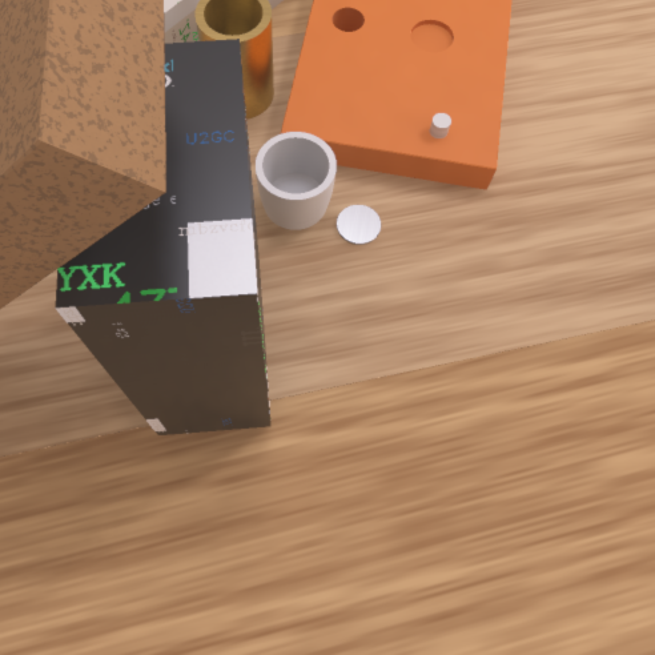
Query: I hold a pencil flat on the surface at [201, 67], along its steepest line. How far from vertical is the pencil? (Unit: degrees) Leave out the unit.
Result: 90
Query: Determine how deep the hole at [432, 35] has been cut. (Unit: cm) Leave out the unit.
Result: 0.3
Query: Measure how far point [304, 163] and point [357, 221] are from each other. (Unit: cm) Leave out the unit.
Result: 3.9
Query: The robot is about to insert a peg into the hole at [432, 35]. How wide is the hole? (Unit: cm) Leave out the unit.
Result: 2.3
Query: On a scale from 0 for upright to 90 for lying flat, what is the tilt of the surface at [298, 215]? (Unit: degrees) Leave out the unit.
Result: 4
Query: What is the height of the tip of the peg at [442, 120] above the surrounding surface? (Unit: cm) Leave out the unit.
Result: 0.8
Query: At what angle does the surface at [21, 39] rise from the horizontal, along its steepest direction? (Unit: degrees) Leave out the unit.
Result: 44
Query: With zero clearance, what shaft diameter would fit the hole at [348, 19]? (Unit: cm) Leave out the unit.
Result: 1.7
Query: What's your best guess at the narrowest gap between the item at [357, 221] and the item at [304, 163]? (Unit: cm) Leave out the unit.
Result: 0.7
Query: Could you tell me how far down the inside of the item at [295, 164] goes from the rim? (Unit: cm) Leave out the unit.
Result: 2.6
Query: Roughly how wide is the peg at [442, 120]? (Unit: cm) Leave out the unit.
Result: 0.9
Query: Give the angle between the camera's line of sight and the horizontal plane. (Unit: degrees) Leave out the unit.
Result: 69
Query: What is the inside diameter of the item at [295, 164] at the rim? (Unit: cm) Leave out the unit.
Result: 3.1
